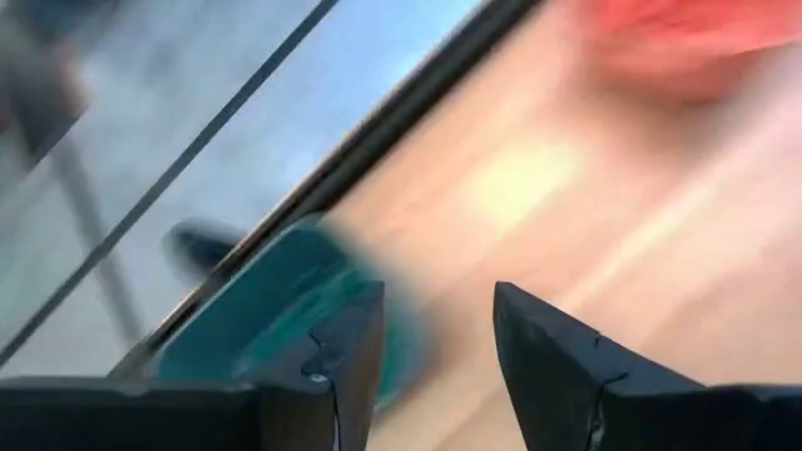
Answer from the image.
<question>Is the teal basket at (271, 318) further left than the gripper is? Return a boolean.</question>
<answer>True</answer>
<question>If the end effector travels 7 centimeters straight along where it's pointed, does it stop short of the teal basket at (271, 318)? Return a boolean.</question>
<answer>True</answer>
